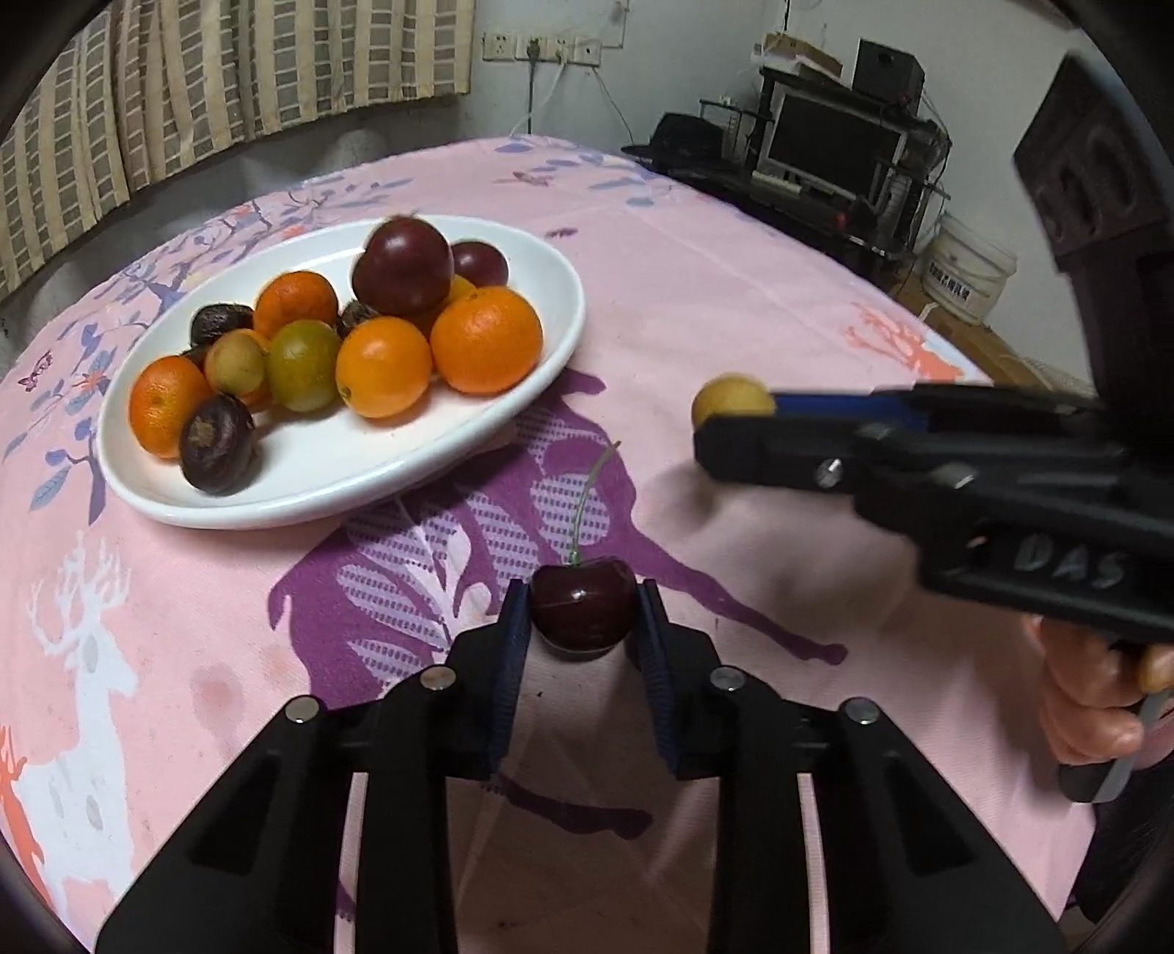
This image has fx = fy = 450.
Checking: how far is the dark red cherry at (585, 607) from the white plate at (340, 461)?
0.11 m
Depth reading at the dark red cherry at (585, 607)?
0.11 m
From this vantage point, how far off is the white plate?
0.15 m
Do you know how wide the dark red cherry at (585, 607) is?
0.03 m
